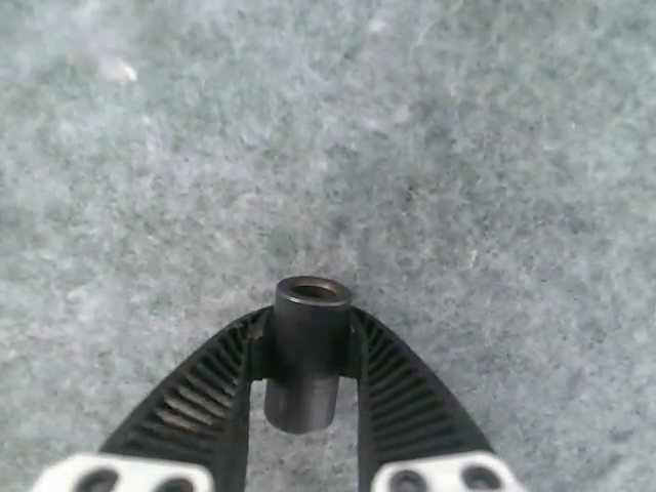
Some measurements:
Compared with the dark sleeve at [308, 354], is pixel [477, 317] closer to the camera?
No.
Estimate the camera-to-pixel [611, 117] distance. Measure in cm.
12.1
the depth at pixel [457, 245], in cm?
12.3
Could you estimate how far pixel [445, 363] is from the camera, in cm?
12.7
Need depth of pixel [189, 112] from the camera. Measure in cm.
11.3
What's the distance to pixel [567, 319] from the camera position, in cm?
12.8
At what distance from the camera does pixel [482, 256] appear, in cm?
12.4
